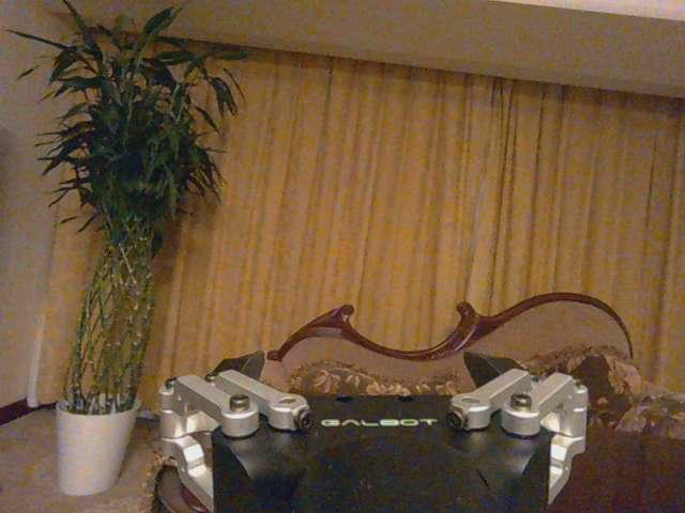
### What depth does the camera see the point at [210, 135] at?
Somewhere near 2548 mm.

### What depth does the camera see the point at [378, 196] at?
Somewhere near 2533 mm.

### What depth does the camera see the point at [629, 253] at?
Somewhere near 2532 mm.

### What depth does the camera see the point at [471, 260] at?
Somewhere near 2514 mm.

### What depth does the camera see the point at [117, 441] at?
Somewhere near 1806 mm.

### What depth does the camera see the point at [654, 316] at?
Somewhere near 2523 mm.

